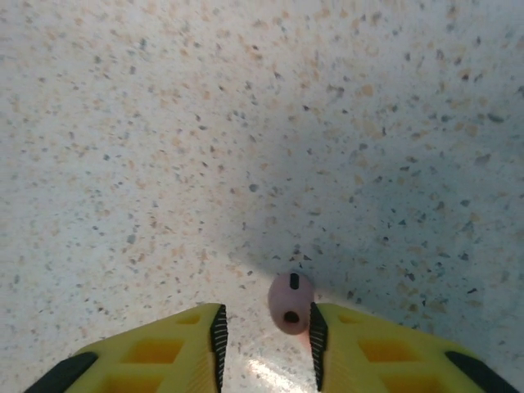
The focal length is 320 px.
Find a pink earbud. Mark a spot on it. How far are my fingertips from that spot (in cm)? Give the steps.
Where the fingertips would meet: at (267, 318), depth ≈ 9.3 cm
Pink earbud: at (290, 303), depth ≈ 10.1 cm
Forward = object depth − fingertip depth = 10.1 − 9.3 = 0.8 cm
Right of the fingertips ≈ 0.7 cm
Down from the fingertips ≈ -0.2 cm
Total distance = √(forward² + right² + down²) = √(0.8² + 0.7² + (-0.2)²) = 1.1 cm
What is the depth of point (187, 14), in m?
0.127
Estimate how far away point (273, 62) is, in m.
0.114
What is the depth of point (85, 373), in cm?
5.6
